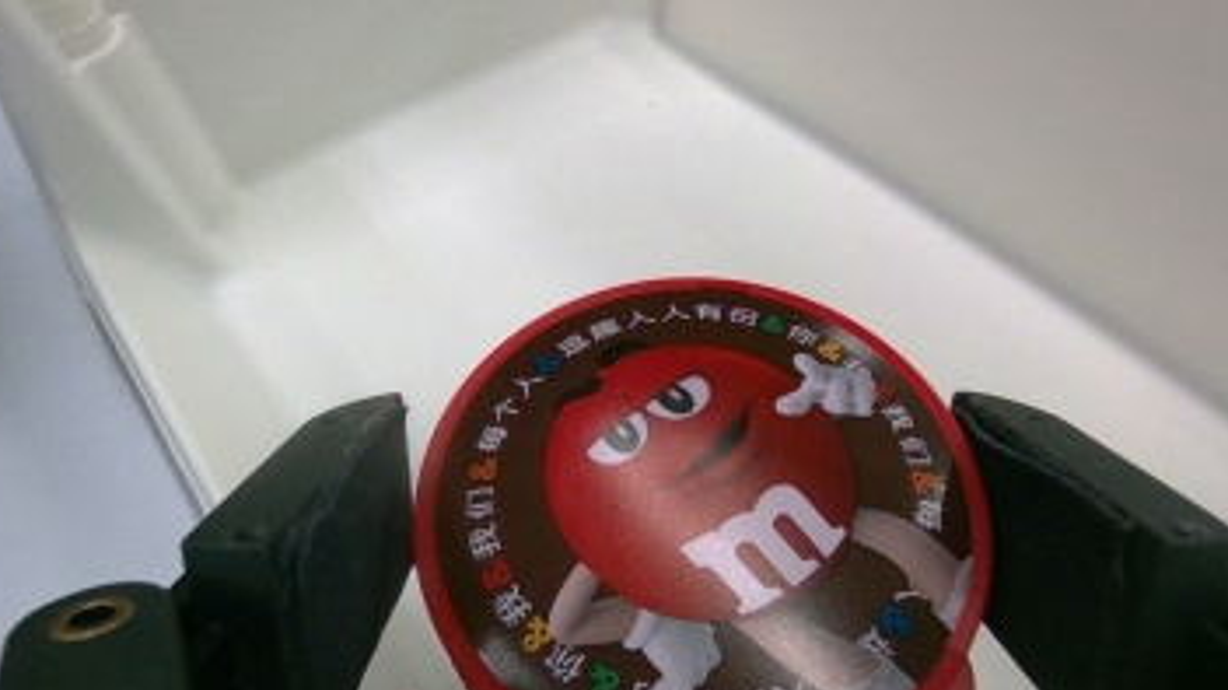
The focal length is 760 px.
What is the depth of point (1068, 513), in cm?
7.1
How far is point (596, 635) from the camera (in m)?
0.07
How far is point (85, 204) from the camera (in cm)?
17.7
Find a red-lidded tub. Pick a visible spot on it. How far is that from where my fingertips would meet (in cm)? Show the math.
Where the fingertips would meet: pixel (691, 464), depth ≈ 11.2 cm
Red-lidded tub: pixel (701, 516), depth ≈ 7.0 cm
Ahead = object depth − fingertip depth = 7.0 − 11.2 = -4.2 cm
Right of the fingertips ≈ -0.2 cm
Down from the fingertips ≈ 0.2 cm
Straight-line distance = √(ahead² + right² + down²) = √((-4.2)² + (-0.2)² + 0.2²) = 4.2 cm
